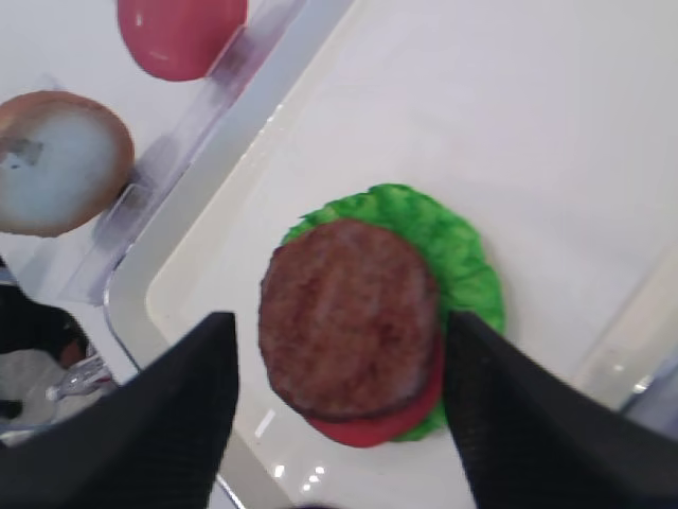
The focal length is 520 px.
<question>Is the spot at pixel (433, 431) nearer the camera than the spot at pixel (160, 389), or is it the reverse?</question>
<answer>The spot at pixel (160, 389).</answer>
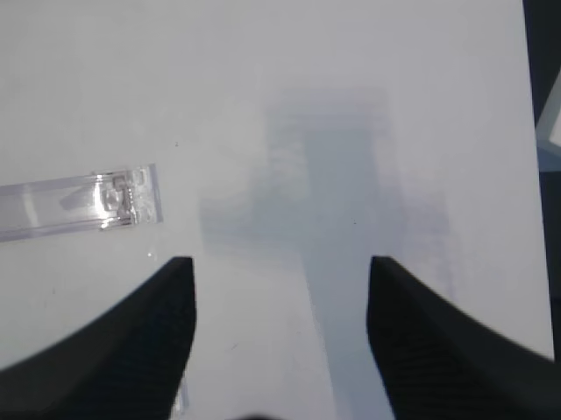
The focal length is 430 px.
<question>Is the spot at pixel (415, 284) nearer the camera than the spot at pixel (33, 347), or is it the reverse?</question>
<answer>The spot at pixel (415, 284).</answer>
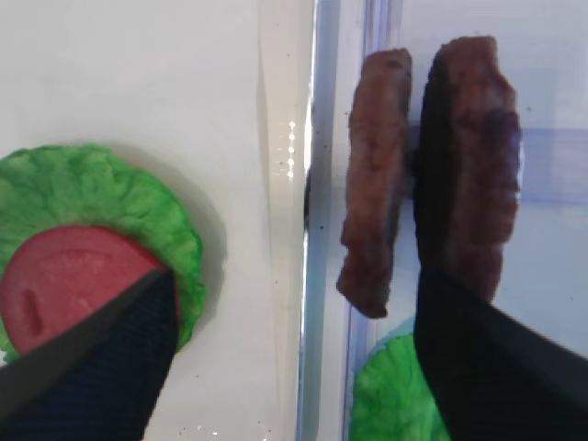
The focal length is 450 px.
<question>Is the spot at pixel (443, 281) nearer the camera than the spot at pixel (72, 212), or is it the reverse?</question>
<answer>The spot at pixel (443, 281).</answer>
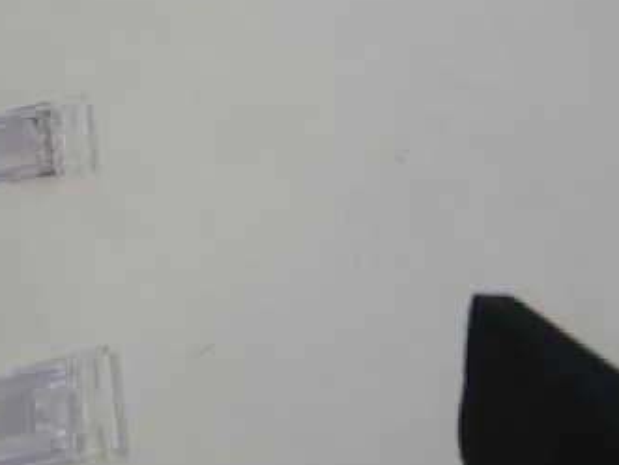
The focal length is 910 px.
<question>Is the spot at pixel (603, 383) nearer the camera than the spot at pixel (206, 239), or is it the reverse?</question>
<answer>The spot at pixel (603, 383).</answer>
